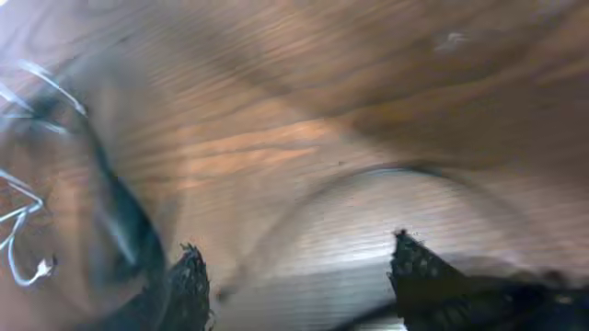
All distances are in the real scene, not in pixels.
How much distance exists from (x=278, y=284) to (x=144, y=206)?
15.6cm

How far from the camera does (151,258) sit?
0.28 meters

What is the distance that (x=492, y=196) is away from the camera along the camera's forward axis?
0.575 feet

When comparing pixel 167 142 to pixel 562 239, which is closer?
pixel 562 239

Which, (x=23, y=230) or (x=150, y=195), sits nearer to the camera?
(x=150, y=195)

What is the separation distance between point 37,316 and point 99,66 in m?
0.30

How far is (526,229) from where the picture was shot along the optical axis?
0.17 m

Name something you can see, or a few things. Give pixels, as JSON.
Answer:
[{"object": "white cable", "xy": [19, 221]}]

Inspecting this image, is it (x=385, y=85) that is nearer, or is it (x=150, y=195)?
(x=385, y=85)

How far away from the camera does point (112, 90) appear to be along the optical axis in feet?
1.05

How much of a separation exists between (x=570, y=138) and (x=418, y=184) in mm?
82

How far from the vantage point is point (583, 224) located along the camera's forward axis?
0.16 m

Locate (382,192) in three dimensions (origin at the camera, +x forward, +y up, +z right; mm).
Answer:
(201, -19, 61)

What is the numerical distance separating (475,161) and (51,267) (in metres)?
0.44

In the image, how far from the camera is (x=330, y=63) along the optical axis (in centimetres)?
22.3

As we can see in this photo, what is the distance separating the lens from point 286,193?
22.9 cm

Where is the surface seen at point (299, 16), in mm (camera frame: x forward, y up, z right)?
(236, 118, 6)

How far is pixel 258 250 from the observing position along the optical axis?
23.6 cm
